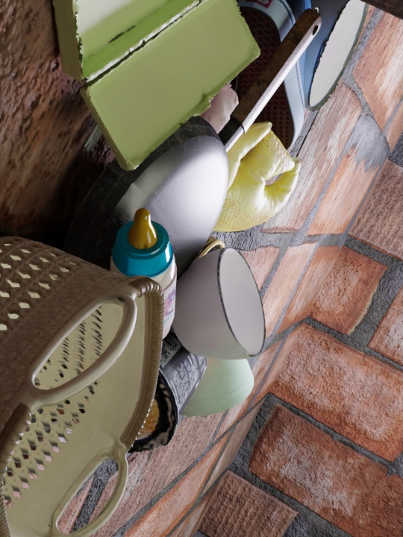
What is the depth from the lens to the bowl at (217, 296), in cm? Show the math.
Opposite edges: (225, 247), (225, 360)
Physical size across the line of sight ≈ 11.5 cm
Apparent size = 360 − 247 = 113 px
Focal length ≈ 680 px
Distance from the camera = focal length × physical size ÷ apparent size = 680 × 11.5 ÷ 113 = 69.2 cm
